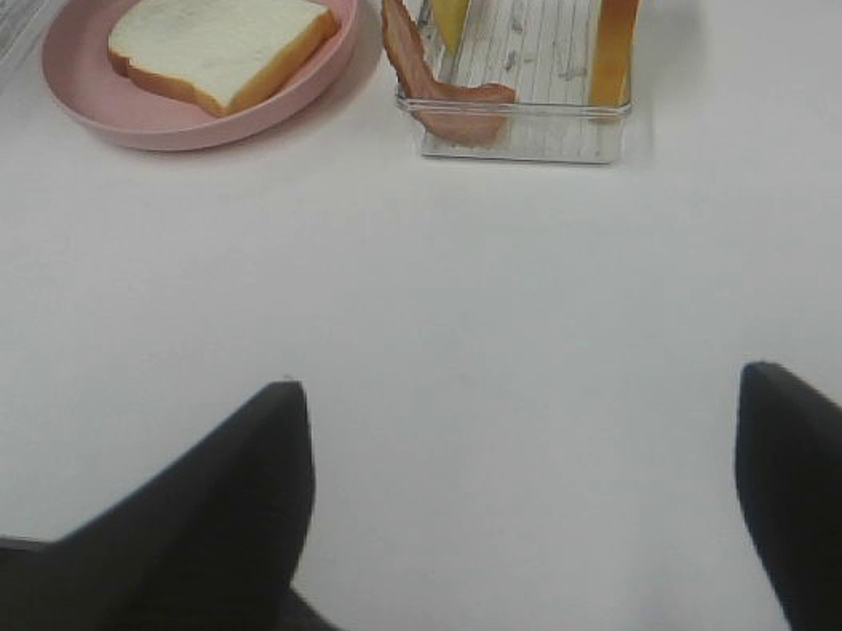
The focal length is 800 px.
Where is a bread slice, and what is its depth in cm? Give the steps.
Location: (214, 45)
Edge pixels: (118, 20), (297, 67)
Span in pixels = sqrt((297 - 118)^2 + (67 - 20)^2) = 185 px
Physical span ≈ 12.9 cm
Distance from the camera = focal length * physical span / span in pixels = 800 * 12.9 / 185 = 55.8 cm
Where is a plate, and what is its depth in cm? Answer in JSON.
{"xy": [125, 114], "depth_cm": 50.5}
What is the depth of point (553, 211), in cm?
45.0
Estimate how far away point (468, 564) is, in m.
0.332
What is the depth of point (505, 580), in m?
0.328
